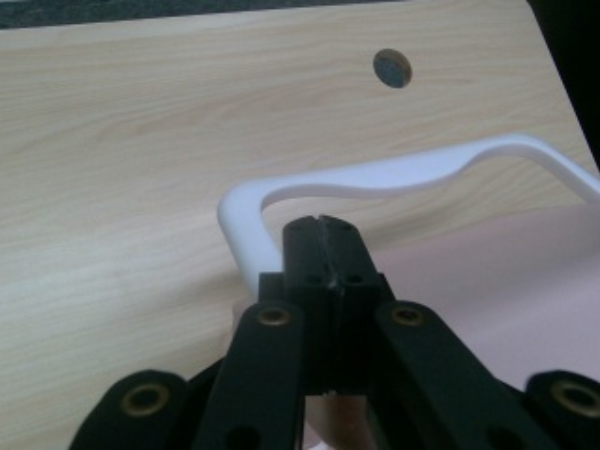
Which is the closer of the two, the surface at [175, 254] or the surface at [419, 385]?

The surface at [419, 385]

Which is the closer of the two, the surface at [10, 289] or the surface at [415, 79]?

The surface at [10, 289]

Which is the closer of the two, the surface at [347, 209] or the surface at [128, 353]?

The surface at [128, 353]

Need depth of the surface at [96, 141] from the camera.

34.4 centimeters

What's the spatial distance between the surface at [175, 254] and the surface at [347, 209]?

17.3 centimeters

